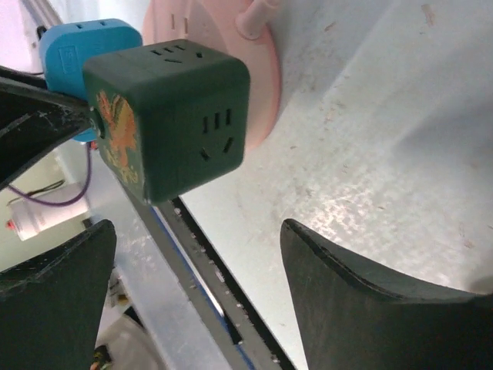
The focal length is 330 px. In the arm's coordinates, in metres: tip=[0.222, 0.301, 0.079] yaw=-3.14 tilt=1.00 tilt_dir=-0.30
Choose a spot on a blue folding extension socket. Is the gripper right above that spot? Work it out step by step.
Blue folding extension socket: at (74, 42)
Where the gripper would land: (306, 174)
Error right in the picture ≈ -0.090 m
Error up in the picture ≈ 0.064 m
Picture right, in the arm's axes = (cos(yaw), sin(yaw)) = (cos(-3.14), sin(-3.14)) = (-1.000, -0.002)
Picture up, in the arm's axes = (-sin(yaw), cos(yaw)) = (0.002, -1.000)
Move = error right × picture right + error up × picture up = -0.090 × (-1.000, -0.002) + 0.064 × (0.002, -1.000) = (0.090, -0.064) m
New position = tip + move = (0.222, 0.301) + (0.090, -0.064) = (0.312, 0.237) m
Distance to move = √(0.090² + (-0.064)²) = 0.110 m
Lined up (within 0.02 m)? 0.110 ≥ 0.02, so no
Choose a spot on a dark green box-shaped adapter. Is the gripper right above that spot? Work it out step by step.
Dark green box-shaped adapter: at (169, 88)
Where the gripper would land: (306, 174)
Error right in the picture ≈ -0.016 m
Error up in the picture ≈ 0.059 m
Picture right, in the arm's axes = (cos(yaw), sin(yaw)) = (cos(-3.14), sin(-3.14)) = (-1.000, -0.002)
Picture up, in the arm's axes = (-sin(yaw), cos(yaw)) = (0.002, -1.000)
Move = error right × picture right + error up × picture up = -0.016 × (-1.000, -0.002) + 0.059 × (0.002, -1.000) = (0.016, -0.059) m
New position = tip + move = (0.222, 0.301) + (0.016, -0.059) = (0.238, 0.242) m
Distance to move = √(0.016² + (-0.059)²) = 0.061 m
Lined up (within 0.02 m)? 0.061 ≥ 0.02, so no
